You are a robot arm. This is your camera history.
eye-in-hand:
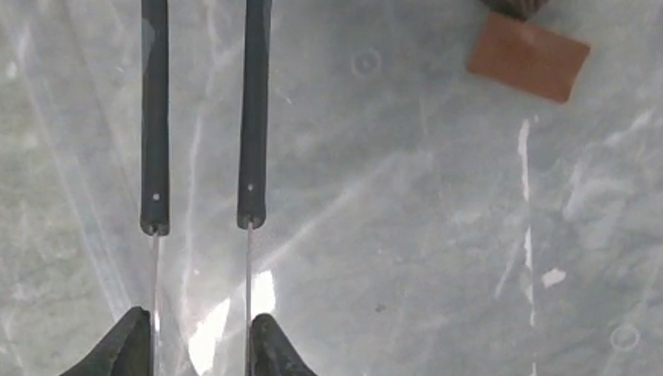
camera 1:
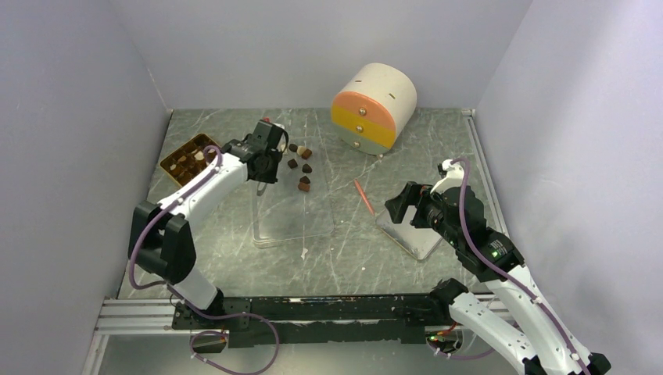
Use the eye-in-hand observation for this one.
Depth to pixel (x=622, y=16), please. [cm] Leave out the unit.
25.2
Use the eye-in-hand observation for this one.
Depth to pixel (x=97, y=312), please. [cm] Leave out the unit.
27.2
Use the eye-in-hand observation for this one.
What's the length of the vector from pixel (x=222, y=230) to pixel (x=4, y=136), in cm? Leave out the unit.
9.8
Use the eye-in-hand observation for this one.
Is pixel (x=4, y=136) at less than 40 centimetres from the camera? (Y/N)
Y.
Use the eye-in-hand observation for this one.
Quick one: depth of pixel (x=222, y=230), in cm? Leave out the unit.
26.6
